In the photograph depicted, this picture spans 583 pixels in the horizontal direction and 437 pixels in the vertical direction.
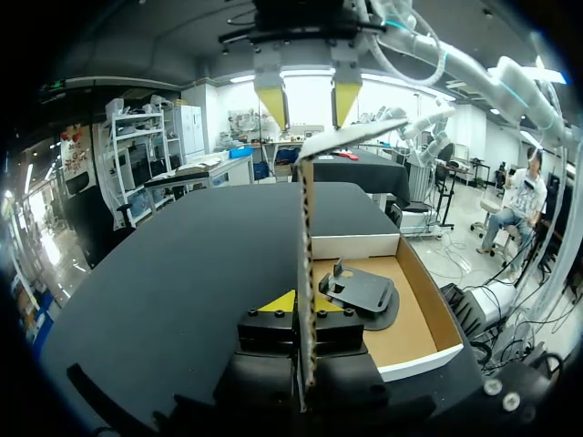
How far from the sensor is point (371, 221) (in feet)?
1.35

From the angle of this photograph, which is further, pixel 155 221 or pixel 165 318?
pixel 155 221

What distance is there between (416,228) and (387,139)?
9.303 ft

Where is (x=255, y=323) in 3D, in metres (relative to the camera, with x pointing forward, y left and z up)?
(0.073, 0.019, -0.042)

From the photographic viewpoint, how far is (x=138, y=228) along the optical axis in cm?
42.8

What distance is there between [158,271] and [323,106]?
4.63 m

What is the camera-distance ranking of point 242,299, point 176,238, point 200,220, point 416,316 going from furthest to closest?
point 200,220 → point 176,238 → point 242,299 → point 416,316

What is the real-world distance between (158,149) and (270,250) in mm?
3629

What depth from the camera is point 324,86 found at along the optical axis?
358.6cm

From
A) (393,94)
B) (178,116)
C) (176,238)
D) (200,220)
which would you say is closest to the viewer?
(176,238)

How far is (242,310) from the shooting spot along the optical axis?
0.21 metres

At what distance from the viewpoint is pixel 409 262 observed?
24.0cm

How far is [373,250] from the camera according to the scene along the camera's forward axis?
286 mm

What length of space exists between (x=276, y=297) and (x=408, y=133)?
1.42 m

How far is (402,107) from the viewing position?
1006 millimetres

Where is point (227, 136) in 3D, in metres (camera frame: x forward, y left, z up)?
(4.051, 1.759, 2.157)

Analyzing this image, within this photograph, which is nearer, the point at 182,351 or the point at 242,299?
the point at 182,351

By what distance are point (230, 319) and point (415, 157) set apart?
6.648 feet

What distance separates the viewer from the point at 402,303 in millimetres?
204

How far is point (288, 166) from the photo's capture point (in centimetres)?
399.2

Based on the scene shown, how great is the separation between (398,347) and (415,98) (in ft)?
6.97

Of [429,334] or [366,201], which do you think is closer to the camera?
[429,334]

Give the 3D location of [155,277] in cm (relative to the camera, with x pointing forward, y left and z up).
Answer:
(25.7, 25.4, -9.1)
